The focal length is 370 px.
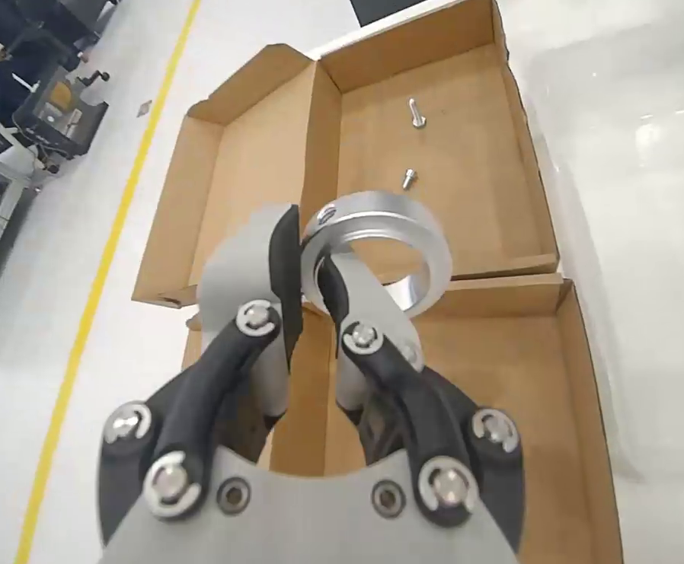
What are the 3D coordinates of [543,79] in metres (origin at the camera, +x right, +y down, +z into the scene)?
(0.216, -0.215, 0.377)

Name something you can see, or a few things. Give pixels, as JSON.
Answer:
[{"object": "silver machined metal ring", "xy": [379, 205]}]

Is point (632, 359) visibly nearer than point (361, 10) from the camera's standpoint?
Yes

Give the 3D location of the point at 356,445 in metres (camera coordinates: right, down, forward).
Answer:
(0.012, 0.144, 0.339)

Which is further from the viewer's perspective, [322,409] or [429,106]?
[429,106]

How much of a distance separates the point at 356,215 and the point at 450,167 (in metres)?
0.309

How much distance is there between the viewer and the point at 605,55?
0.357m

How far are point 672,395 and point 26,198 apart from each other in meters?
3.523

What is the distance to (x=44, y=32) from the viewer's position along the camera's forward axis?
2184 millimetres

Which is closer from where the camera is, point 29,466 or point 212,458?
point 212,458

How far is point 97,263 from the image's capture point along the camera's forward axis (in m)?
1.780

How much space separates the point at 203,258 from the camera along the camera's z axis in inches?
18.48

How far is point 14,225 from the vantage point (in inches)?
95.35

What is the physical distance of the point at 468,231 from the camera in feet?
1.171

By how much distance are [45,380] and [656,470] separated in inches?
85.41

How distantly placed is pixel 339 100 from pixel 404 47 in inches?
4.18

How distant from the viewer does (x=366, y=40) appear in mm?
414

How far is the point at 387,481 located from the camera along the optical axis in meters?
0.066
